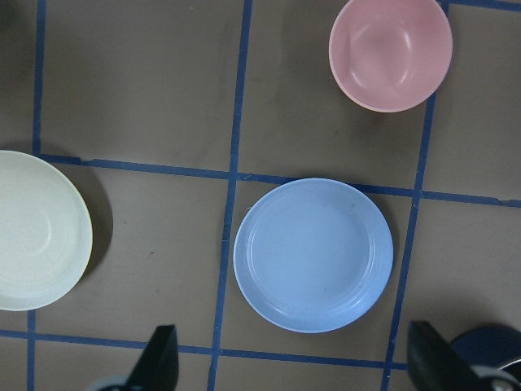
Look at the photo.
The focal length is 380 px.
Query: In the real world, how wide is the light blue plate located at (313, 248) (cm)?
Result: approximately 20.1 cm
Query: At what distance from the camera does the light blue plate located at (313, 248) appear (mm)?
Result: approximately 494 mm
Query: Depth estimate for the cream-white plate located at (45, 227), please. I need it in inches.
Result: approximately 18.8 in
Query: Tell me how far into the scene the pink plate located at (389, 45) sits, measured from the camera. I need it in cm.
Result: approximately 45.4 cm
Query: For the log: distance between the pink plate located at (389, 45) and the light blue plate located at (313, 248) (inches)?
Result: approximately 10.5 in
